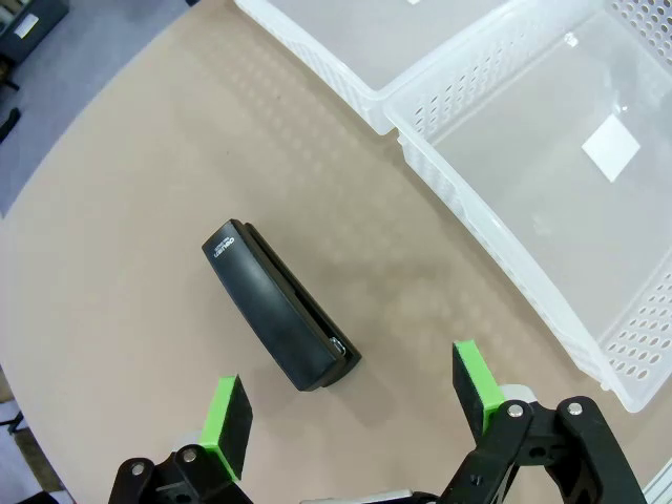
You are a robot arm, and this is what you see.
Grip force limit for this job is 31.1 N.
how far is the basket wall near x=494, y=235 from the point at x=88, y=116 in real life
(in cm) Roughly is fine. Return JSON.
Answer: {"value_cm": 37}
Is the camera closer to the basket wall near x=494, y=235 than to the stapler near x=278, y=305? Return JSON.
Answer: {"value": true}
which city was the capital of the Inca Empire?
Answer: Cusco was the capital of the Inca Empire.
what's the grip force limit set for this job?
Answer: 31.1 N
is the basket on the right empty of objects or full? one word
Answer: Empty
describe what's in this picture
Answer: A black stapler lies on a tan surface near two translucent white plastic baskets, with black and green gripper fingers at the bottom edge.
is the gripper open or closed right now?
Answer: The gripper is open, with its two fingers spread well apart.
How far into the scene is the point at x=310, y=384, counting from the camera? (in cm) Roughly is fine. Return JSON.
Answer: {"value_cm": 19}
